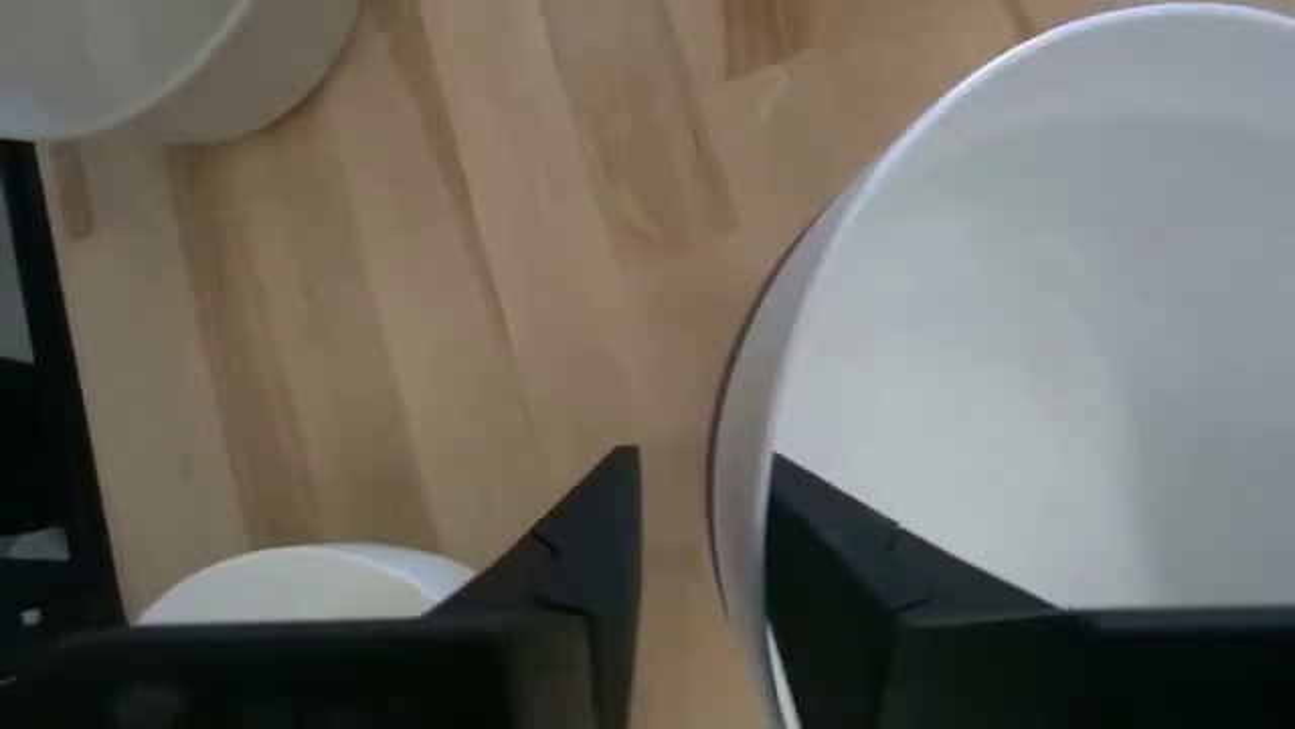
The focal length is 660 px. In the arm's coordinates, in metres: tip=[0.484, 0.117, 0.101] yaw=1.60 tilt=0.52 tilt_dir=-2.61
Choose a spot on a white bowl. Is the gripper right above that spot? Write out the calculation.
White bowl: pixel (73, 61)
Spot straight below the gripper: (764, 449)
Error right in the image ~ -0.291 m
Error up in the image ~ 0.163 m
Image right, in the arm's axes = (cos(yaw), sin(yaw)) = (cos(1.60), sin(1.60)) = (-0.029, 1.000)
Image up, in the arm's axes = (-sin(yaw), cos(yaw)) = (-1.000, -0.029)
Move = error right * image right + error up * image up = -0.291 * (-0.029, 1.000) + 0.163 * (-1.000, -0.029) = (-0.155, -0.296) m
Goal = tip + move = (0.484, 0.117) + (-0.155, -0.296) = (0.329, -0.179) m
Length of the move = sqrt((-0.155)**2 + (-0.296)**2) = 0.334 m
Lined up (within 0.02 m)? 0.334 >= 0.02, so no
